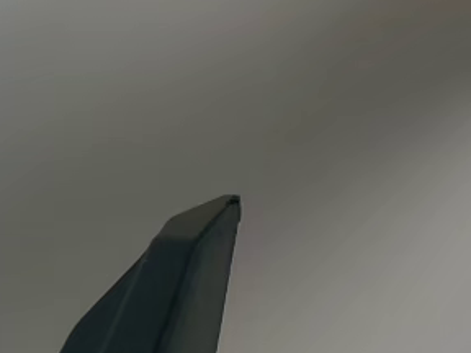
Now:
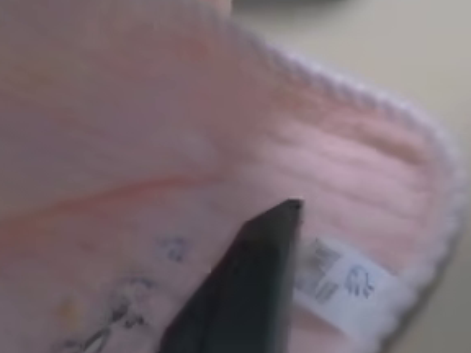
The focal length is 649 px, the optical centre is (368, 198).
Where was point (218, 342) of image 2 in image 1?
on the gripper
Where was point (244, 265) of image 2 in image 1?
on the gripper
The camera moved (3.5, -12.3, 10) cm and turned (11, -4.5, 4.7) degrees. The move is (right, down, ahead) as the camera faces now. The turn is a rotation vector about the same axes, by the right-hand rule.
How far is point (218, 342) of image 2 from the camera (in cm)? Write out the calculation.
Match in image 1: it moves with the camera, so can't triangulate
Depth ≈ 8.4 cm
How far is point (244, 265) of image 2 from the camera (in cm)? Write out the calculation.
Match in image 1: it moves with the camera, so can't triangulate
Depth ≈ 9.9 cm
